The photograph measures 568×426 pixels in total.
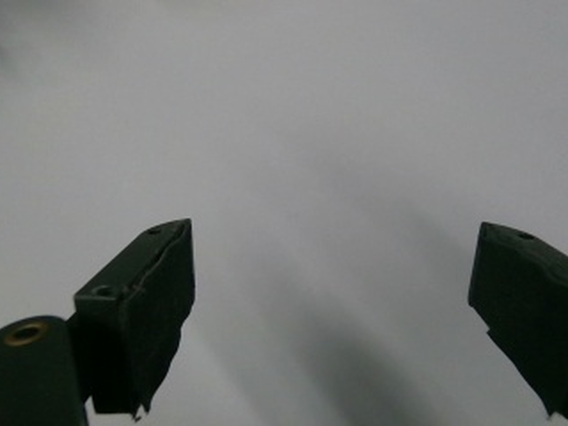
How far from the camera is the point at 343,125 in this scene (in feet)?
0.64

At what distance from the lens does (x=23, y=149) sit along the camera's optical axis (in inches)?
8.70

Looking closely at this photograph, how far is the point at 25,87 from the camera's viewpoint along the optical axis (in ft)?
0.82

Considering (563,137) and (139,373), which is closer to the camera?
(139,373)

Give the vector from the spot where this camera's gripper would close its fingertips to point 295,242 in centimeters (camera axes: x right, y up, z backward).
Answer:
(-0.7, -0.6, -5.4)

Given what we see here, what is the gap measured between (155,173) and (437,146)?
139 mm

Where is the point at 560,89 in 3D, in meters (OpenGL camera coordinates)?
(0.135, 0.060, -0.184)

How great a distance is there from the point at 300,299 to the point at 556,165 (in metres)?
0.12

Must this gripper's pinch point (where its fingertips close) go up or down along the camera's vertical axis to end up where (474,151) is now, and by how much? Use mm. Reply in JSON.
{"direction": "up", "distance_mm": 35}

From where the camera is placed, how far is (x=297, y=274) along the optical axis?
15.9 cm

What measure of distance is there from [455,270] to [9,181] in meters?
0.23

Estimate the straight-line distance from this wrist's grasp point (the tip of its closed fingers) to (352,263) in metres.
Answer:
0.05

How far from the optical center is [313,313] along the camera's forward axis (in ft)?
0.49

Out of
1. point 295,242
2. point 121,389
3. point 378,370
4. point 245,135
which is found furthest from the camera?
point 245,135

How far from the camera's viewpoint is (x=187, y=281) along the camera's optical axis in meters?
0.10

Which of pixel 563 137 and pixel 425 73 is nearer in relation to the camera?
pixel 563 137

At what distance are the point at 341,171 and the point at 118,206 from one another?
11.0 centimetres

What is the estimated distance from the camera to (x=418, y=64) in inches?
8.12

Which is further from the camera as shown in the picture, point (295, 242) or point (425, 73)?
point (425, 73)

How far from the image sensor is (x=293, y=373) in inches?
5.52

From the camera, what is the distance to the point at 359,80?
207mm

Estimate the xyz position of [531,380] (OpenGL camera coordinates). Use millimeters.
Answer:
(49, -33, -74)

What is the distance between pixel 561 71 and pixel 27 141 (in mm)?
291

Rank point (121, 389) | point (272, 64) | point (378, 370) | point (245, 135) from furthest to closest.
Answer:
point (272, 64)
point (245, 135)
point (378, 370)
point (121, 389)

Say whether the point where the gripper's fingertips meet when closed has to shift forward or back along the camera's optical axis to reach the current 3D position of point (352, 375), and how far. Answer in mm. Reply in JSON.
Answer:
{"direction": "forward", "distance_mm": 25}

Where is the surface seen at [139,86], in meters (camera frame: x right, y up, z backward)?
(-0.087, 0.076, -0.233)

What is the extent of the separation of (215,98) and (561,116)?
0.17 meters
